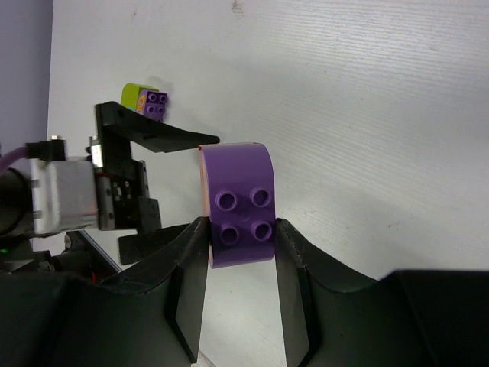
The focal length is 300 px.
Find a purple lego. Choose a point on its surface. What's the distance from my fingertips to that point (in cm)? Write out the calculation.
Where the fingertips would meet: at (242, 224), depth ~ 14.9 cm
Purple lego: at (237, 171), depth ~ 13.8 cm
Ahead = object depth - fingertip depth = 13.8 - 14.9 = -1.1 cm
Right of the fingertips ~ -0.2 cm
Down from the fingertips ~ -2.6 cm
Distance = sqrt(ahead**2 + right**2 + down**2) = sqrt((-1.1)**2 + (-0.2)**2 + (-2.6)**2) = 2.8 cm
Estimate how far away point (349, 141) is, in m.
0.267
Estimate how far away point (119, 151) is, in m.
0.267
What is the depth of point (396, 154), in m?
0.244
